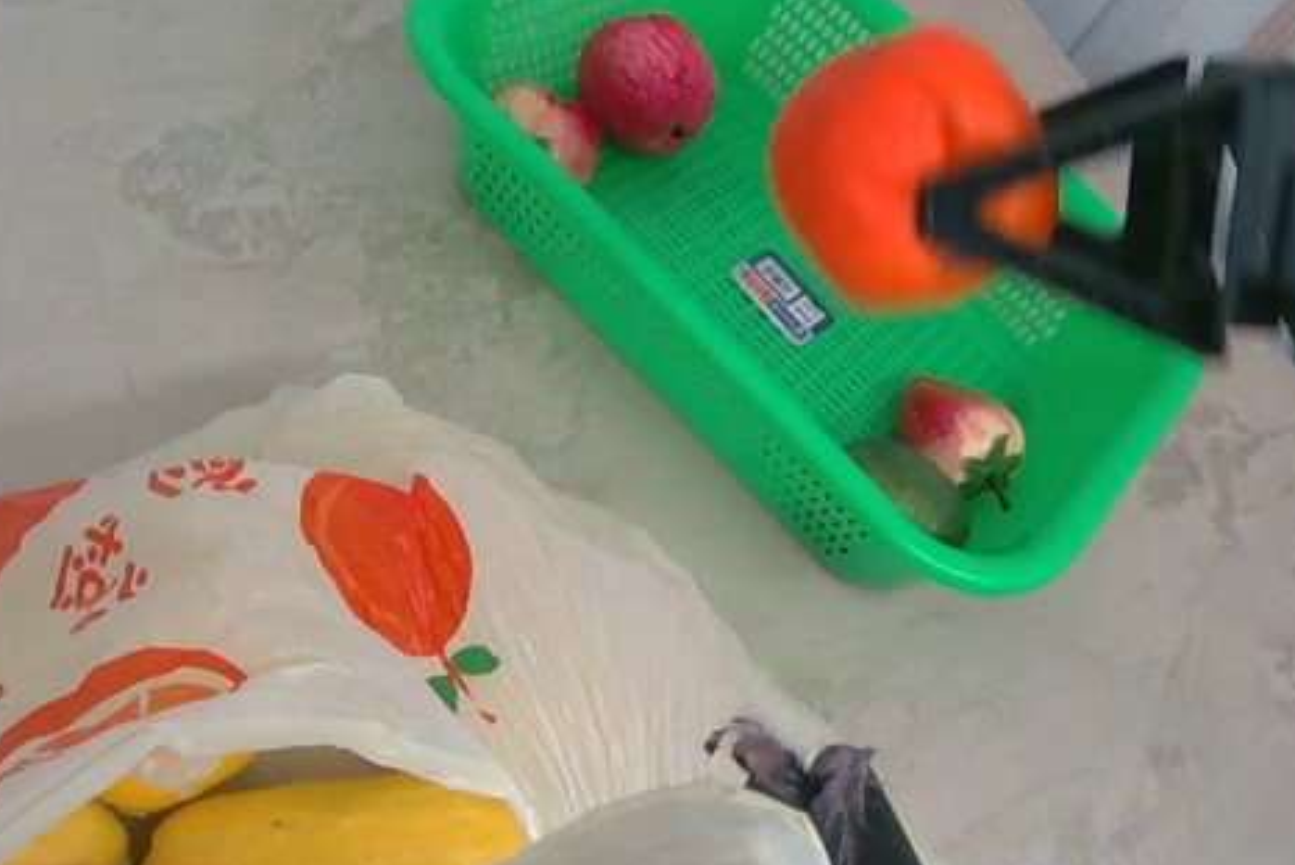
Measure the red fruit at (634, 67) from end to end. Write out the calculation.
Physical span: about 7.1 cm
Edge pixels: (597, 30), (699, 132)
Span in the image = sqrt((699 - 597)^2 + (132 - 30)^2) = 144 px
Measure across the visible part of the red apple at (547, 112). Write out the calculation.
Physical span: about 5.1 cm
Edge pixels: (517, 83), (596, 161)
Span in the image = sqrt((596 - 517)^2 + (161 - 83)^2) = 111 px
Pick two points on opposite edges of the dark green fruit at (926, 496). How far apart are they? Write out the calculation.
Physical span: about 6.3 cm
Edge pixels: (870, 440), (968, 538)
Span in the image = sqrt((968 - 870)^2 + (538 - 440)^2) = 139 px
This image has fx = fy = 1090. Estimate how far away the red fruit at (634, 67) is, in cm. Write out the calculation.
Distance from the camera = focal length * physical span / span in the image = 1090 * 7.1 / 144 = 53.7 cm
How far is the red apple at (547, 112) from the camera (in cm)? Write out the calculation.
Distance from the camera = focal length * physical span / span in the image = 1090 * 5.1 / 111 = 50.1 cm
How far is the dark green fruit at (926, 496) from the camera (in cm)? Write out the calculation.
Distance from the camera = focal length * physical span / span in the image = 1090 * 6.3 / 139 = 49.4 cm
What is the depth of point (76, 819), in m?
0.311
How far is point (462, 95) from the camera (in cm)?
43.8
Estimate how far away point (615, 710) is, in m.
0.288
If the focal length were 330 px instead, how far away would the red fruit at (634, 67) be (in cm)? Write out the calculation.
Distance from the camera = focal length * physical span / span in the image = 330 * 7.1 / 144 = 16.3 cm
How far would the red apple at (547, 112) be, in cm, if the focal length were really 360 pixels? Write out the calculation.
Distance from the camera = focal length * physical span / span in the image = 360 * 5.1 / 111 = 16.5 cm
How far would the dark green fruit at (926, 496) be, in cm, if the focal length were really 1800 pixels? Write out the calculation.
Distance from the camera = focal length * physical span / span in the image = 1800 * 6.3 / 139 = 81.6 cm
